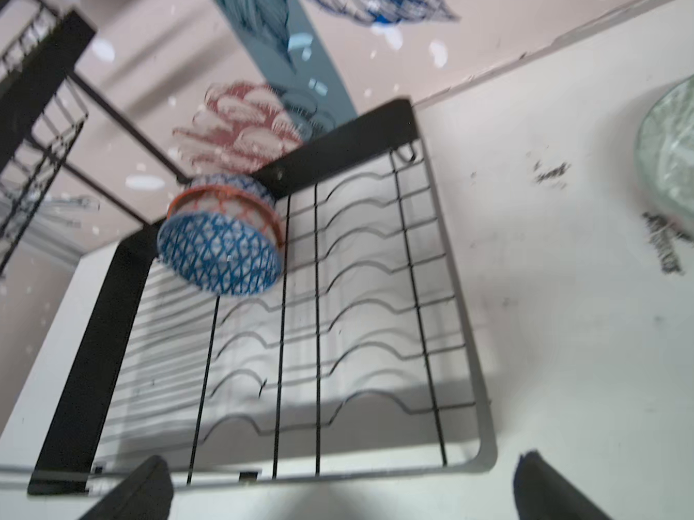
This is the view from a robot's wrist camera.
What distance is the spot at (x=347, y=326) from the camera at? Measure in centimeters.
Estimated at 30.5 centimeters.
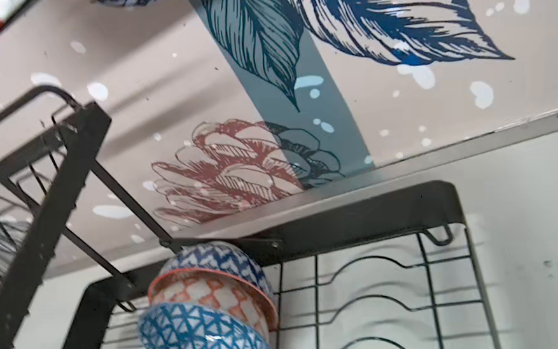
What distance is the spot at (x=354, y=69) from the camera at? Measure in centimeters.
Estimated at 43.8 centimeters.
